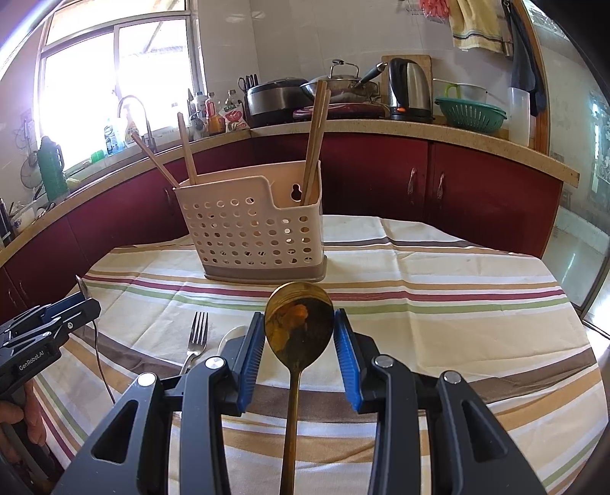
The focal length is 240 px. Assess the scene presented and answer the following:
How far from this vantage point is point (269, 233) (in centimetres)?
27.1

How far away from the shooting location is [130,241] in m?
0.650

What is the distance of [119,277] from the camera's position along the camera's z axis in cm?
37.3

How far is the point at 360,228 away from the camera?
43.2cm

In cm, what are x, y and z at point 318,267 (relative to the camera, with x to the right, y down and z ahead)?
(2.7, 0.8, 29.8)

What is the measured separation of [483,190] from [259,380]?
23.69 inches

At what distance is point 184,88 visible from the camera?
3.516ft

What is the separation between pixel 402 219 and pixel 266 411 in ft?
1.959

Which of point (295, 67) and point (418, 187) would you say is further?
point (295, 67)

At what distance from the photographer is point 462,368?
0.544 ft

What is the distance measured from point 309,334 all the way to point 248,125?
1.224 m

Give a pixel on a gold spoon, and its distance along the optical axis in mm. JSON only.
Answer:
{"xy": [299, 323], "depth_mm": 114}

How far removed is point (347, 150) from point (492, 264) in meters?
0.504

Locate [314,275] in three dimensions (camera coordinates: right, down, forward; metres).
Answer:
(0.022, 0.019, 0.302)

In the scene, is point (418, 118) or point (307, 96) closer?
point (418, 118)

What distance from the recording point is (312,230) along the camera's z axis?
0.874 ft

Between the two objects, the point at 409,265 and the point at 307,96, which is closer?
the point at 409,265

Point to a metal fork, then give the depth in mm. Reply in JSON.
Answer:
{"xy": [197, 336], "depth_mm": 240}

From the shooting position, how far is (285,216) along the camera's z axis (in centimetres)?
25.4
